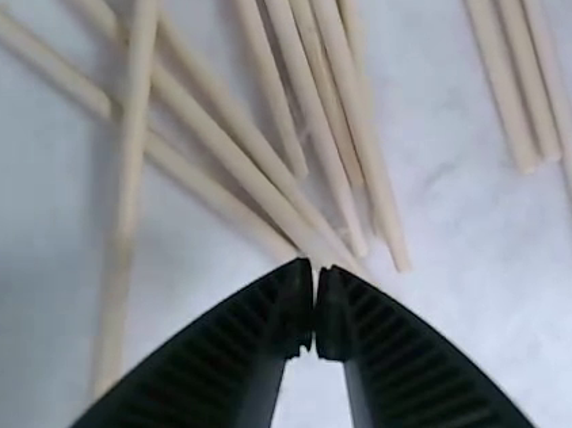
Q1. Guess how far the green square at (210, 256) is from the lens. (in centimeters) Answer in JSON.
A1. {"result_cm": null}

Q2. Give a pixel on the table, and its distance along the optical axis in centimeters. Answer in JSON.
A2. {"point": [0, 314], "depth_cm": 15.5}

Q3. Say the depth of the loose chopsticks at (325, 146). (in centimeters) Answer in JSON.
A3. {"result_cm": 16.0}

